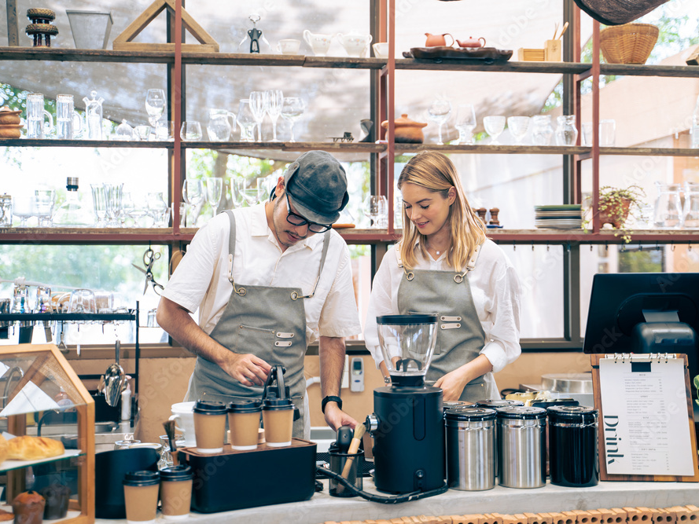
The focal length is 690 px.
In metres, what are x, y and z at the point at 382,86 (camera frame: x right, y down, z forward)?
(0.17, -0.88, 3.45)

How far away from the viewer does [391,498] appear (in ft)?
4.86

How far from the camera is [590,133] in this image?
346 cm

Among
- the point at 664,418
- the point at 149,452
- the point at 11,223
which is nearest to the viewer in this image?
the point at 149,452

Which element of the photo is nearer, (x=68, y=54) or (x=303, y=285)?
(x=303, y=285)

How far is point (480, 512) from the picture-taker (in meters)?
1.53

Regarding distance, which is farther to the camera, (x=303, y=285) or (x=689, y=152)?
(x=689, y=152)

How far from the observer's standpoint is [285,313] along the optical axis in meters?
2.15

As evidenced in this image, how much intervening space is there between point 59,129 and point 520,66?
2.21m

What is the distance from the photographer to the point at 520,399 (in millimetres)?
2544

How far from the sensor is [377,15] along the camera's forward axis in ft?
11.9

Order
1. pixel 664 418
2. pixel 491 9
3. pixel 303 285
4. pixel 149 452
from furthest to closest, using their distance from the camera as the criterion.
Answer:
pixel 491 9
pixel 303 285
pixel 664 418
pixel 149 452

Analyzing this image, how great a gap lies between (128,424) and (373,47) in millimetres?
2048

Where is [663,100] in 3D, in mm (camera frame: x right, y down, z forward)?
(1752, -900, 3847)

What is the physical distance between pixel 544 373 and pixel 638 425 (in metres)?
1.92

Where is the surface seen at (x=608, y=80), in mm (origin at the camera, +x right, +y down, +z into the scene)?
(1463, -1024, 3885)

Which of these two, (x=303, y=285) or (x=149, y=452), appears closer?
(x=149, y=452)

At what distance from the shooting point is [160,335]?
3.44 metres

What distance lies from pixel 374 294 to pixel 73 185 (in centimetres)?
162

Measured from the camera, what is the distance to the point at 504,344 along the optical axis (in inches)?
84.0

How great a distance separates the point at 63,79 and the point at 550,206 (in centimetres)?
247

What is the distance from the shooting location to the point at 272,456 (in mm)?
1458

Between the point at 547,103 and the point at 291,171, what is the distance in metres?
2.39
